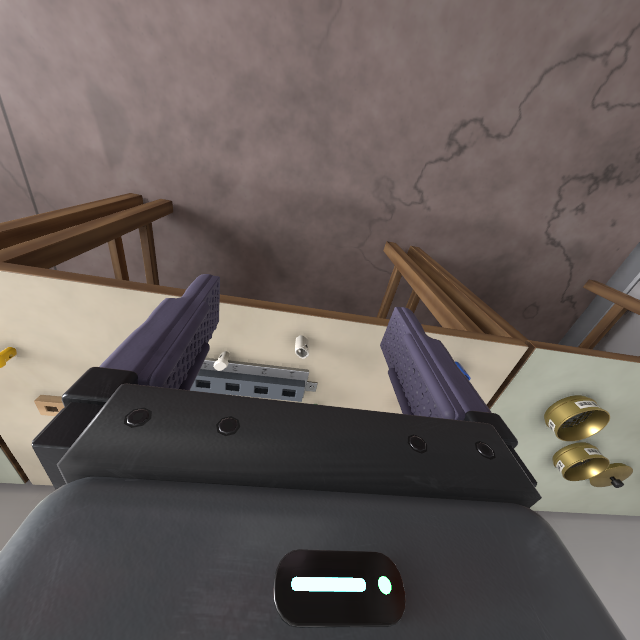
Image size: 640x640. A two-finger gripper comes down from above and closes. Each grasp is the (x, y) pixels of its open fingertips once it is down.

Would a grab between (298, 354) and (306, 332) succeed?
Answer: Yes

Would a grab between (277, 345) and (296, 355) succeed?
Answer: No

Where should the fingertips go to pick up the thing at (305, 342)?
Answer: [[293, 337], [311, 348]]

